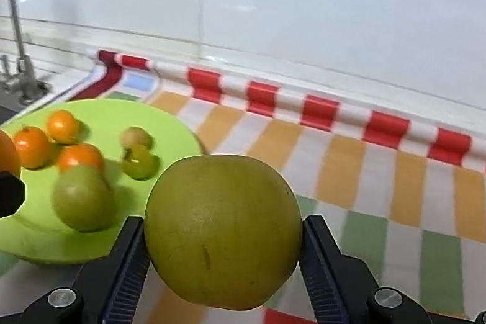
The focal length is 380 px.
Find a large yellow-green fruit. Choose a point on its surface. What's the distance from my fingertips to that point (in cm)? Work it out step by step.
Where the fingertips would meet: at (227, 227), depth ≈ 12.9 cm
Large yellow-green fruit: at (223, 220), depth ≈ 9.8 cm
Ahead = object depth - fingertip depth = 9.8 - 12.9 = -3.1 cm
Right of the fingertips ≈ -0.1 cm
Down from the fingertips ≈ -1.1 cm
Distance = √(ahead² + right² + down²) = √((-3.1)² + (-0.1)² + (-1.1)²) = 3.3 cm
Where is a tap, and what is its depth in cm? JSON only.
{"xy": [23, 79], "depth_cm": 45.6}
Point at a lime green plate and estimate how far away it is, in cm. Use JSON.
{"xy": [33, 233], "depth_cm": 25.5}
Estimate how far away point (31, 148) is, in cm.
31.3
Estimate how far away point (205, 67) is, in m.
0.44
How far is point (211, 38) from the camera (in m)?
0.44
